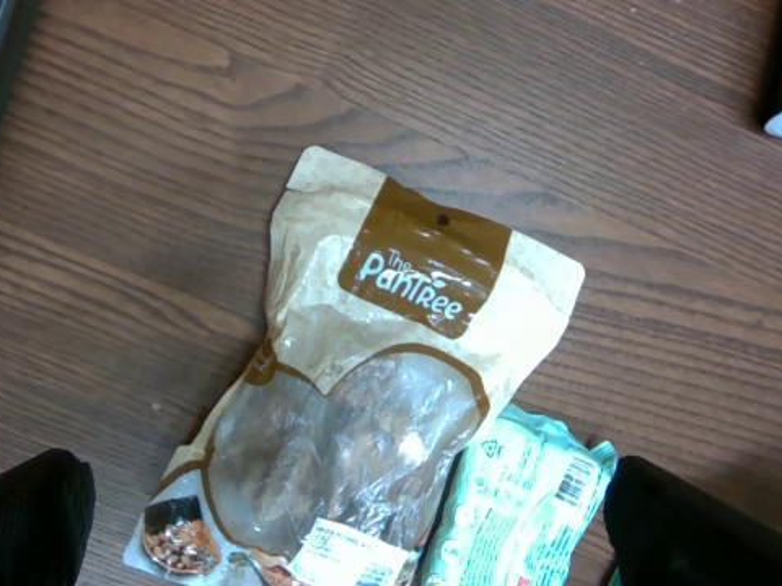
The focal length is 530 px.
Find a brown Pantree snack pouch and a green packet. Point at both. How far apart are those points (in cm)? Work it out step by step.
Brown Pantree snack pouch: pixel (422, 300), depth ≈ 25.2 cm
Green packet: pixel (530, 482), depth ≈ 26.9 cm
Gap across the image ≈ 11.0 cm
Depth gap = 26.9 − 25.2 = 1.7 cm
Distance = √(gap across the image² + depth gap²) = √(11.0² + 1.7²) = 11.1 cm
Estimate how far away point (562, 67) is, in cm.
27.9
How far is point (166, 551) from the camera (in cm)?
25.1
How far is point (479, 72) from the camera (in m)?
0.276
